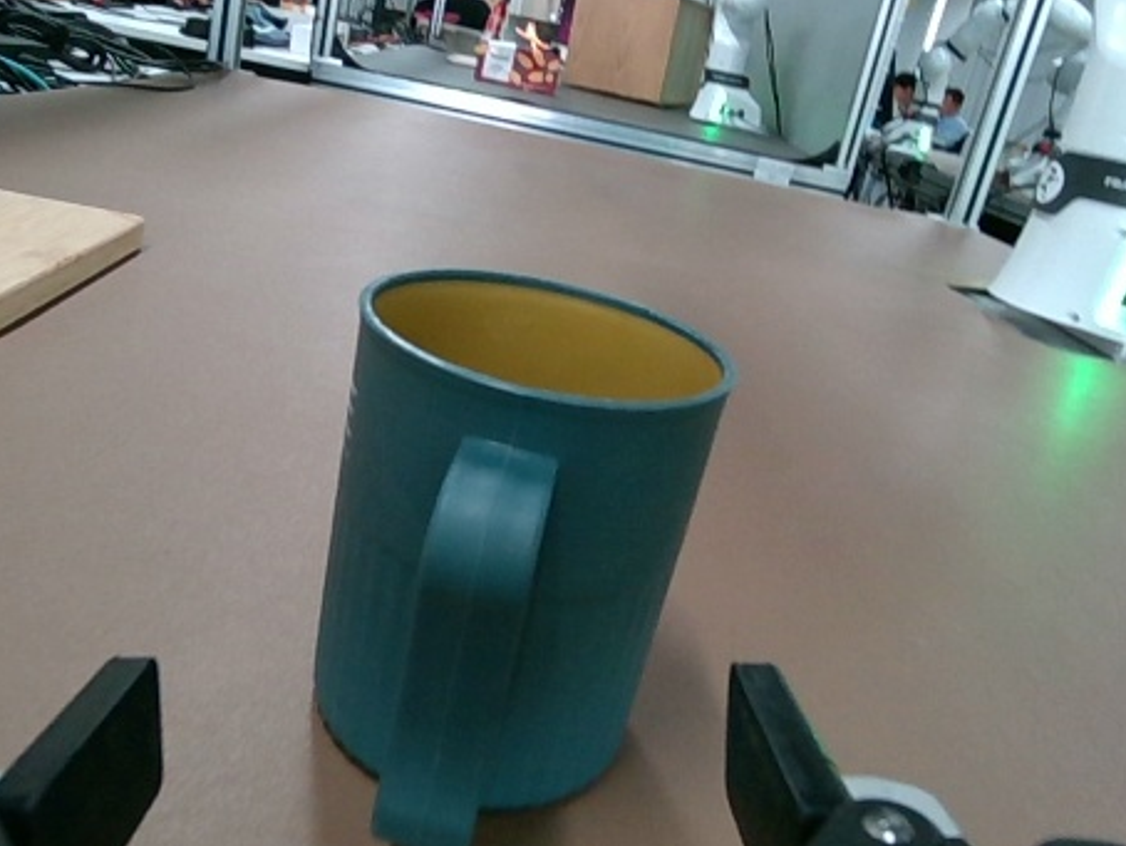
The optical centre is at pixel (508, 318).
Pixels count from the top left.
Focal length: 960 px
Assuming the axes x right, y up, z backward, what is the location of the handle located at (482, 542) in centimetres relative to the camera?
(-0.4, -3.5, -15.0)
Report the vector from the camera to the dark teal cup as three numbers in centimetres, with axes x right, y up, z backward.
(0.4, -1.7, -16.4)
